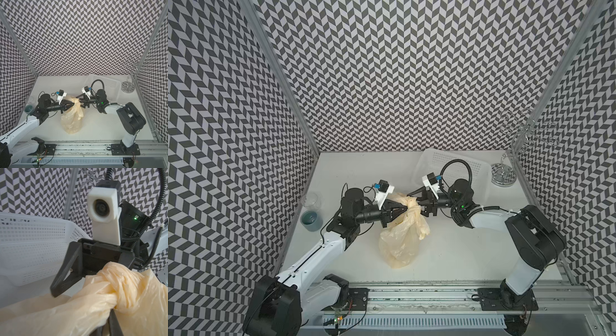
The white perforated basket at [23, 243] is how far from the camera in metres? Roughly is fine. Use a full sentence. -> The image puts the white perforated basket at [23, 243] at a depth of 0.46 metres.
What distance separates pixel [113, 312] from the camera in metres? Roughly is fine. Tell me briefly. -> The distance between the lens and pixel [113, 312] is 0.08 metres.
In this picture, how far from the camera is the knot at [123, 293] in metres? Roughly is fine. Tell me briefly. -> The knot at [123, 293] is at a depth of 0.08 metres.
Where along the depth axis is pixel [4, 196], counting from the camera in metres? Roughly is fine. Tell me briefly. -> The depth at pixel [4, 196] is 0.47 metres.
